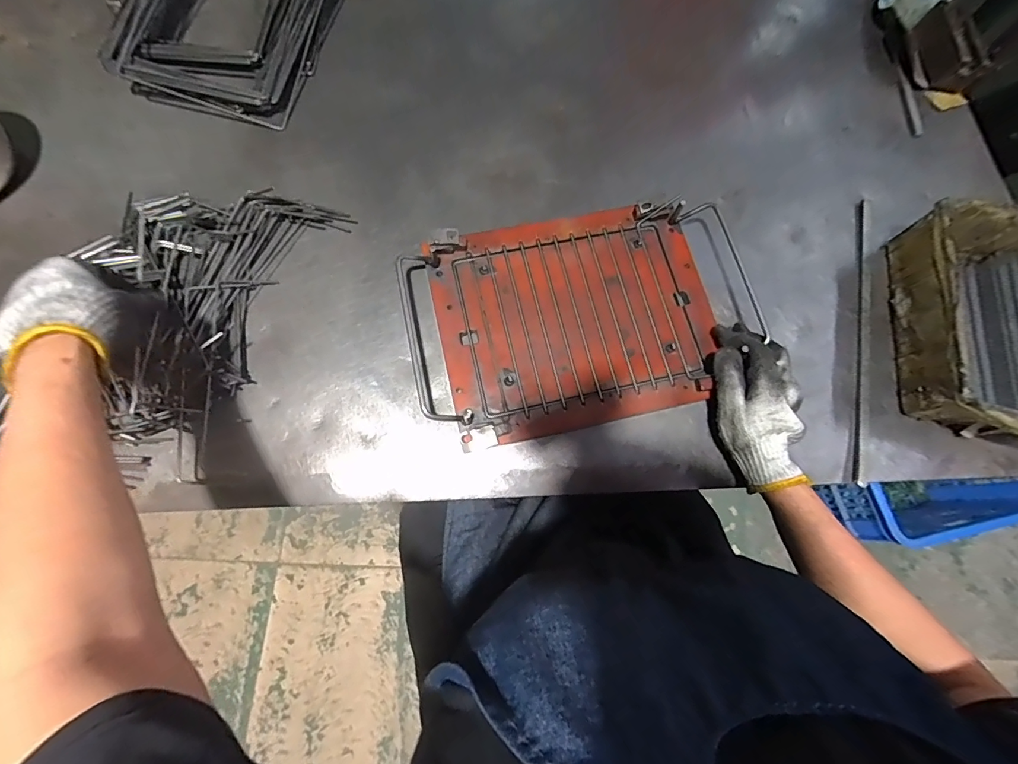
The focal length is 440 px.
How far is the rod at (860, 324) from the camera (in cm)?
51.3
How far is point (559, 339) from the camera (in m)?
0.476
